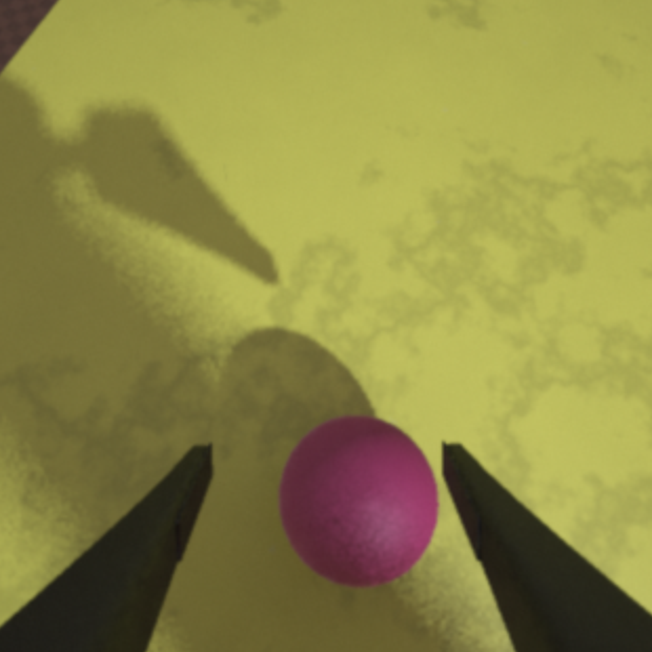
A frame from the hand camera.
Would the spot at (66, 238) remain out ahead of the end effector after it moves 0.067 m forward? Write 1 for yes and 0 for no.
1
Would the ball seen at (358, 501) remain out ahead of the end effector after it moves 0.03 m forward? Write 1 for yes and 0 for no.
0
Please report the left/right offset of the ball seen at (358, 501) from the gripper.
Best guess: 0.010 m right.
